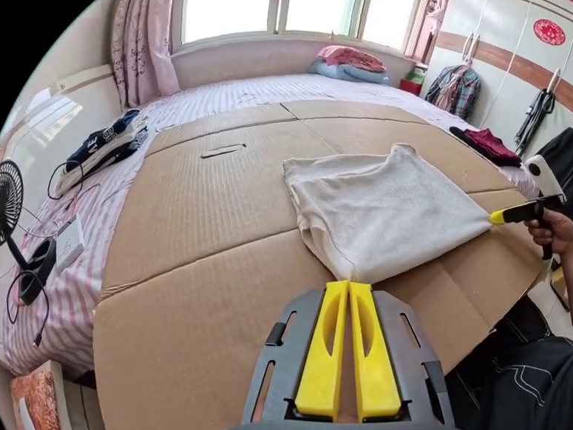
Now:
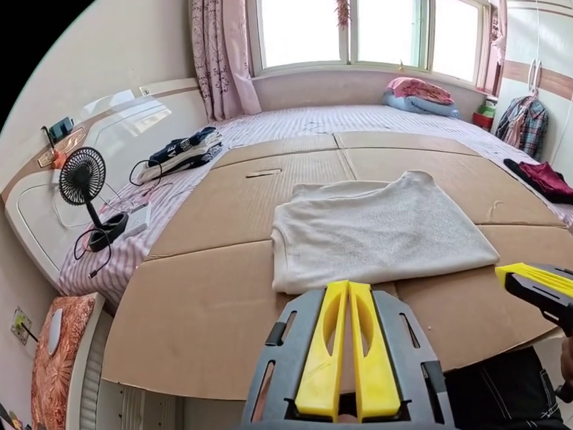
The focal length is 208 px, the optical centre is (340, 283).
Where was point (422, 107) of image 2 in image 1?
[354, 75]
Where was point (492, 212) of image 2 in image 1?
[466, 181]
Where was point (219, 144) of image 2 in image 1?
[145, 128]
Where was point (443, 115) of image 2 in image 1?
[376, 82]
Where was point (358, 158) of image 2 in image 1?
[325, 128]
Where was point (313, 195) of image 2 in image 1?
[313, 171]
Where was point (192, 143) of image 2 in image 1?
[117, 130]
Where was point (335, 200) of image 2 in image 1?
[348, 177]
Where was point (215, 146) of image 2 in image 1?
[141, 131]
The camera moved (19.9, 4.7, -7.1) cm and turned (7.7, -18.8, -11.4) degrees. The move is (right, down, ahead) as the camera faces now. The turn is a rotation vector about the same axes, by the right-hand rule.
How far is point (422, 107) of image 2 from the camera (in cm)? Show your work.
Match in image 1: (354, 75)
Lens distortion: too large to triangulate
Depth by eye: about 177.3 cm
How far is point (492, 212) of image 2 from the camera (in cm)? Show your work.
Match in image 1: (466, 181)
Lens distortion: too large to triangulate
Depth by eye: about 51.6 cm
